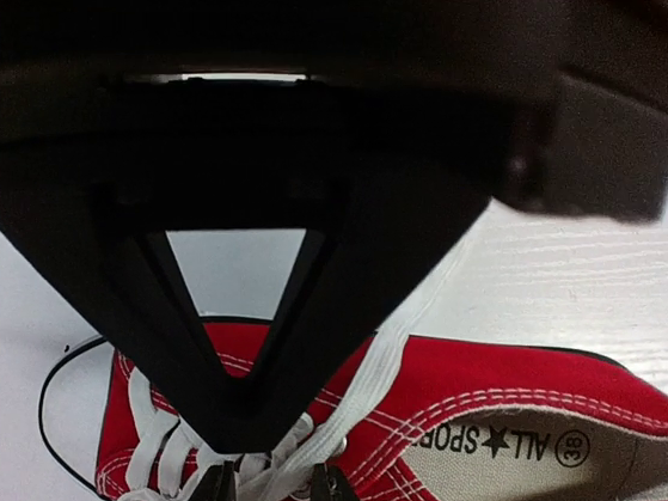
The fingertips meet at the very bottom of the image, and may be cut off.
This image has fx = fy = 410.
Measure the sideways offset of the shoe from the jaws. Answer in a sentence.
It comes to 7 cm to the right.

